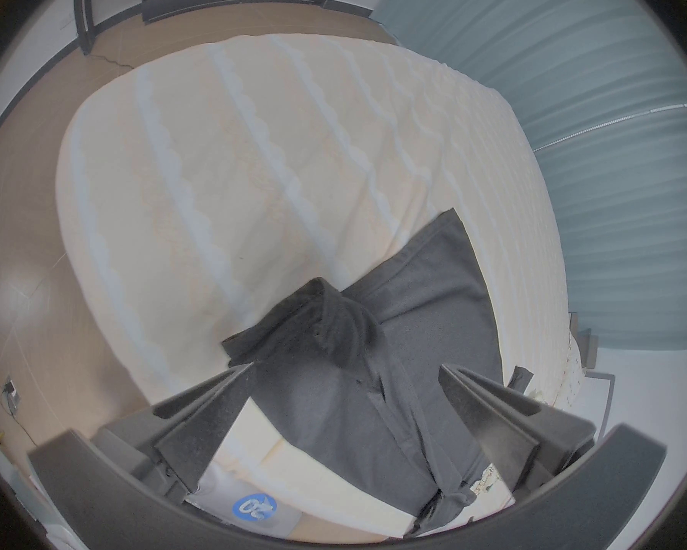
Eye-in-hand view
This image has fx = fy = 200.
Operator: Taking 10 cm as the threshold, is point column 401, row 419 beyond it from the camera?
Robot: Yes.
